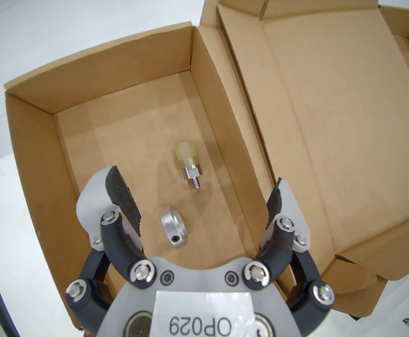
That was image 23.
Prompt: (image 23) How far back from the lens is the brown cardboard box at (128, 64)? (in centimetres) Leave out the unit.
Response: 16.9

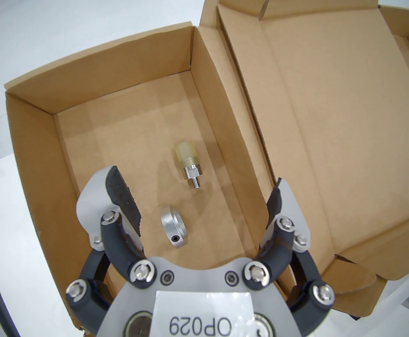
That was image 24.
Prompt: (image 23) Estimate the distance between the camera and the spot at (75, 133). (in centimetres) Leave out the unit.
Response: 19.7

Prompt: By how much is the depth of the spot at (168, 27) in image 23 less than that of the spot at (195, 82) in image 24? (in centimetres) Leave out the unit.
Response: 6.3

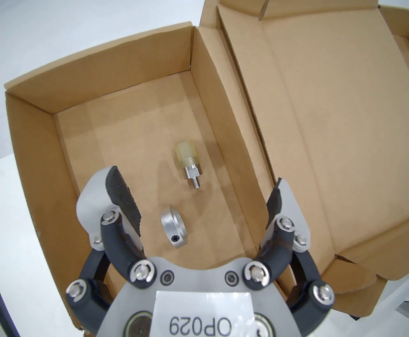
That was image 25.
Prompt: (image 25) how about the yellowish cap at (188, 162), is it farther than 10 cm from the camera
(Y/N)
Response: Y

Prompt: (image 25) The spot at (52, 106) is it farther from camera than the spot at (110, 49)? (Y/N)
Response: Y

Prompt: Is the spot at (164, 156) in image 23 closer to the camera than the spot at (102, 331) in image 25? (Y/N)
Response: N

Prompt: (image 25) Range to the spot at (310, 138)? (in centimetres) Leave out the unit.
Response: 17.2

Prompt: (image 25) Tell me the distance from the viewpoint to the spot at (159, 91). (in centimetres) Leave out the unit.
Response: 20.9

